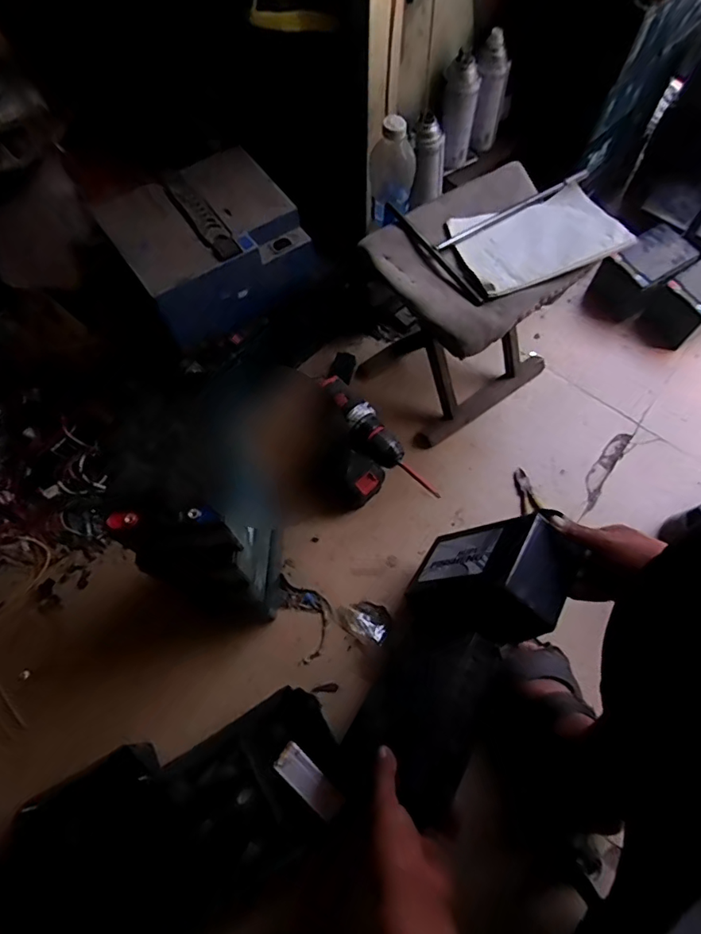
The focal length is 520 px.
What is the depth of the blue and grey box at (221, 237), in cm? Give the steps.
Endpoints: (172, 173), (265, 314)
Physical size ≈ 23.5 cm
Size in pixels = √((265 − 172)² + (314 − 173)²) = 169 px
Distance = focal length × physical size ÷ size in pixels = 520 × 23.5 ÷ 169 = 72.3 cm
